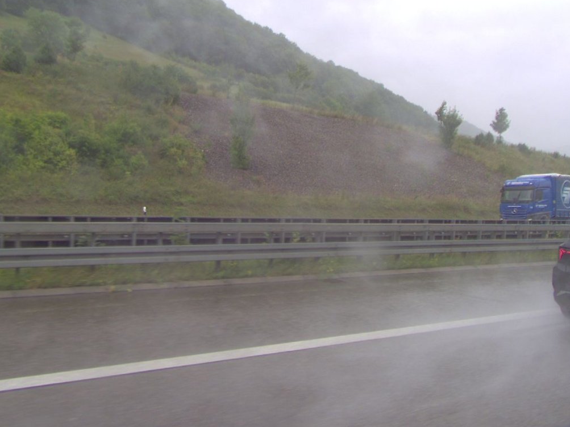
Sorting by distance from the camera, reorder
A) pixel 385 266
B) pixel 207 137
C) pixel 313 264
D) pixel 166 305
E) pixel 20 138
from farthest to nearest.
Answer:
pixel 207 137, pixel 20 138, pixel 385 266, pixel 313 264, pixel 166 305

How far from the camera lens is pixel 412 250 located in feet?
50.7

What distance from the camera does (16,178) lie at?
3057cm

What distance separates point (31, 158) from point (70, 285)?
26.6 meters

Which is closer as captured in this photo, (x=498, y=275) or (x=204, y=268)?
(x=498, y=275)

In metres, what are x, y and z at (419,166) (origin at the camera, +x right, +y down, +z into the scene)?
(14.37, -4.94, 62.43)

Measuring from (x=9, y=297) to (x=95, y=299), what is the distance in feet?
4.79

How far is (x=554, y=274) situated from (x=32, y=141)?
32.8 metres

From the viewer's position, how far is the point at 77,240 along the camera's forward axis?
1128 centimetres

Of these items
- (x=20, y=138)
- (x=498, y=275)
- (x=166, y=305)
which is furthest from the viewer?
(x=20, y=138)

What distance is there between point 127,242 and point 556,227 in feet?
28.5

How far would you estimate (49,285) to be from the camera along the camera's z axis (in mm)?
9199

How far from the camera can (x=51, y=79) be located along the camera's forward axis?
47444 millimetres

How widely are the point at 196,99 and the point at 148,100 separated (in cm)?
911

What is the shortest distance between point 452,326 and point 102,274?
6.08 meters

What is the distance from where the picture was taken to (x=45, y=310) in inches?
364

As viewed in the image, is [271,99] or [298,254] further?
[271,99]

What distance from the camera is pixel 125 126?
3767 cm

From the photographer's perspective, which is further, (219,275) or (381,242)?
(381,242)

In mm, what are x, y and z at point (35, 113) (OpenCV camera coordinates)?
(-17037, -6577, 36638)

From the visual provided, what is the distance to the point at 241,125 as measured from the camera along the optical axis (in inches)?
1747

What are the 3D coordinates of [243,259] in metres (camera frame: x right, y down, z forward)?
(-0.94, 0.98, 12.41)

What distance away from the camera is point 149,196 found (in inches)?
1357
